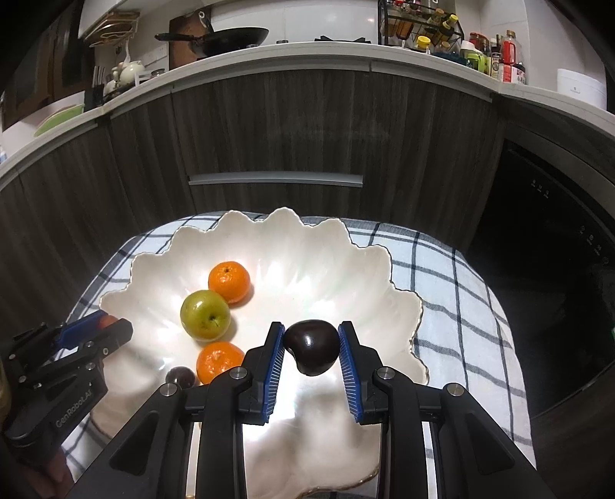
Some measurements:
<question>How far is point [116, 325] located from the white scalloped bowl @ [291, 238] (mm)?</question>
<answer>196 mm</answer>
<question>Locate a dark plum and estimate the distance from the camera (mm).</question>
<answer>[312, 347], 106 mm</answer>
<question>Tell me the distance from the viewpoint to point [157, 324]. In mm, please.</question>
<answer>206 mm</answer>
